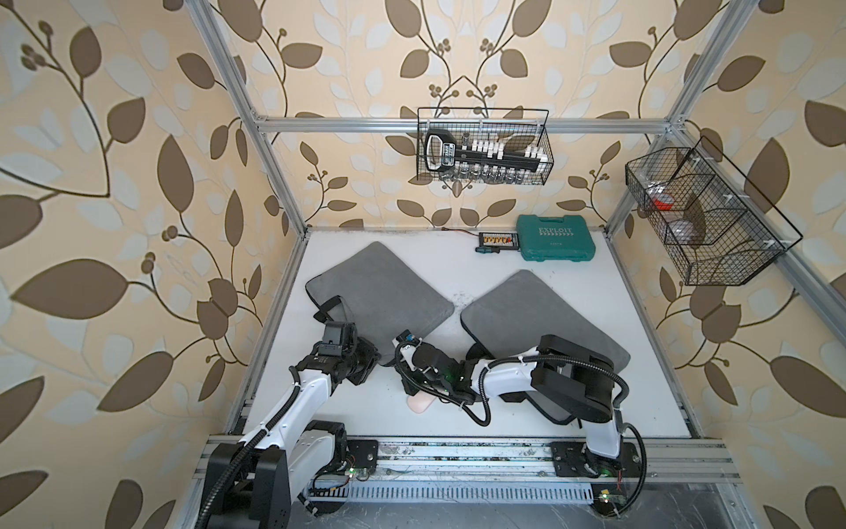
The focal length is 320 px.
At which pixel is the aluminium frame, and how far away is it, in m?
(834, 315), 0.535 m
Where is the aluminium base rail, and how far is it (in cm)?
(421, 461), 76.2 cm
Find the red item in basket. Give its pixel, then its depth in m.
(662, 201), 0.823 m
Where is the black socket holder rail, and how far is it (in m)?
(441, 154), 0.868 m
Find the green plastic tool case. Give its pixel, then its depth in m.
(569, 238), 1.143 m
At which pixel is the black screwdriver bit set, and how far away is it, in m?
(489, 242), 1.173 m
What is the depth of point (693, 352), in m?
0.871
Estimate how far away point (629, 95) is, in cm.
88.4
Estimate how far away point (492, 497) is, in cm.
71.2
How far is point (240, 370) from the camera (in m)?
0.923
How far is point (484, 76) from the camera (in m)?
0.852
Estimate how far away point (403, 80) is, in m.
0.854
